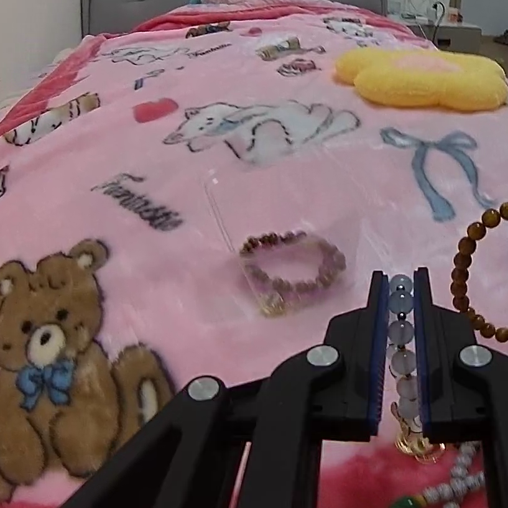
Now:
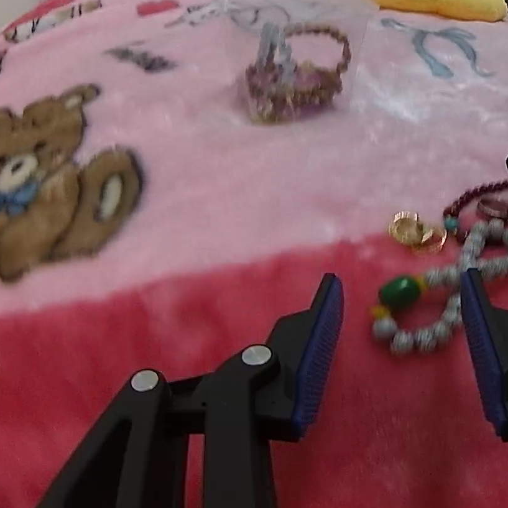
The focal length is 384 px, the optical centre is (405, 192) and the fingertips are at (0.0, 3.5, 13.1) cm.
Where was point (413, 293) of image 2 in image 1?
out of view
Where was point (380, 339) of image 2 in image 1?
out of view
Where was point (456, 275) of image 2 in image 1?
[449, 491]
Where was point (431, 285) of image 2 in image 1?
[429, 501]
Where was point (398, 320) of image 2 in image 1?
out of view
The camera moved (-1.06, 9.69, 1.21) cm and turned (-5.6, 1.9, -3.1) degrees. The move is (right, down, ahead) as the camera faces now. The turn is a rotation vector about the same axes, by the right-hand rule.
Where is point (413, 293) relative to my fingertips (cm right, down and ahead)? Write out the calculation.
Same point in image 1: out of view, so can't triangulate
Depth ≈ 13.4 cm
Right of the camera = (x - centre x) · depth / focal length = (413 - 405) · 13.4 / 384 = 0.3 cm
Down from the camera = (y - centre y) · depth / focal length = (293 - 192) · 13.4 / 384 = 3.5 cm
Offset = (right, down, depth) - fingertips = (0.3, 3.5, 13.4) - (0.0, 3.5, 13.1) = (0.3, 0.0, 0.3) cm
Would closing now pinch that exact spot? yes
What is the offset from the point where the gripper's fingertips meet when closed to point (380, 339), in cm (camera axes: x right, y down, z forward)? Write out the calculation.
Same point in image 1: out of view, so can't triangulate
Depth ≈ 12.4 cm
Right of the camera ≈ -0.9 cm
Down from the camera ≈ 5.0 cm
Offset = (right, down, depth) - fingertips = (-0.9, 5.0, 12.4) - (0.0, 3.5, 13.1) = (-0.9, 1.5, -0.7) cm
Would closing now pinch that exact spot? maybe
